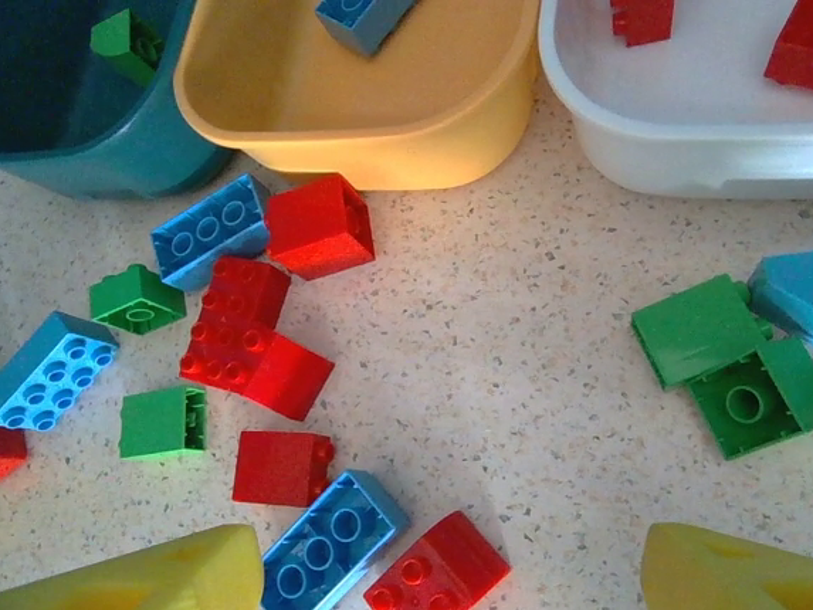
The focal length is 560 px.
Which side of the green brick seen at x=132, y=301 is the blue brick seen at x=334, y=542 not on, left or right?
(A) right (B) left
B
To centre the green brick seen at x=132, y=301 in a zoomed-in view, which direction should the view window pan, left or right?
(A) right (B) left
B
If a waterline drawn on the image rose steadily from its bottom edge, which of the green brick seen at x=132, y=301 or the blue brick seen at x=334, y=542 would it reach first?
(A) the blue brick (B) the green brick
A
